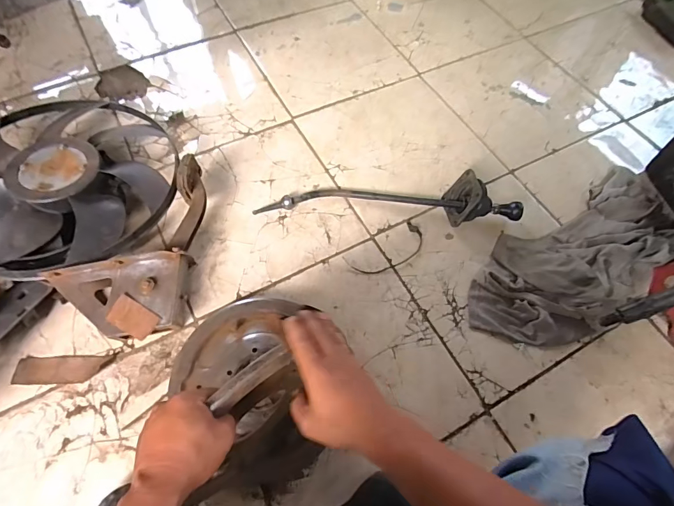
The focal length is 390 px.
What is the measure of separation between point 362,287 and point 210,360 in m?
0.321

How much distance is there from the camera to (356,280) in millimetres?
816

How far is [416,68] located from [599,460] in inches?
39.73

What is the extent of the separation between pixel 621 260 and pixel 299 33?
986mm

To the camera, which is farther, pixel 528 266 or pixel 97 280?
pixel 528 266

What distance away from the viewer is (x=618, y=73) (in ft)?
3.543

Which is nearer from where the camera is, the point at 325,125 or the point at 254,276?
the point at 254,276

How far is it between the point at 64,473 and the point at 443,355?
2.202 ft

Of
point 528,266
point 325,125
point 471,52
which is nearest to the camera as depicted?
point 528,266

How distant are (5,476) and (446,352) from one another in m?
0.765

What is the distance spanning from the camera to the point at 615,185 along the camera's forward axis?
0.900m

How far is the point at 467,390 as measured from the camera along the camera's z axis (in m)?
0.720

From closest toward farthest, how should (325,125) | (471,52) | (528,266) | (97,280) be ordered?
(97,280), (528,266), (325,125), (471,52)

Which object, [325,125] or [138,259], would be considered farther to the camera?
[325,125]

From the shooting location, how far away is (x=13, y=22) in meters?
1.106

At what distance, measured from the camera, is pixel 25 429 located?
657mm

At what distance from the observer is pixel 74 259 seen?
71.0 centimetres

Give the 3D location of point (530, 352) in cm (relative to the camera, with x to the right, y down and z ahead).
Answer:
(36.9, 18.9, 74.7)

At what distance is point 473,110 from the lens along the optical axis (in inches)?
40.07

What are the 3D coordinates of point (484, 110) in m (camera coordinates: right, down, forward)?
(0.384, -0.371, 1.021)

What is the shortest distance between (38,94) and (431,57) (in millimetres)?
1038

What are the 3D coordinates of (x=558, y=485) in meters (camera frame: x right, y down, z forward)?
(0.189, 0.198, 0.336)

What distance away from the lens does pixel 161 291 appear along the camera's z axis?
718 millimetres
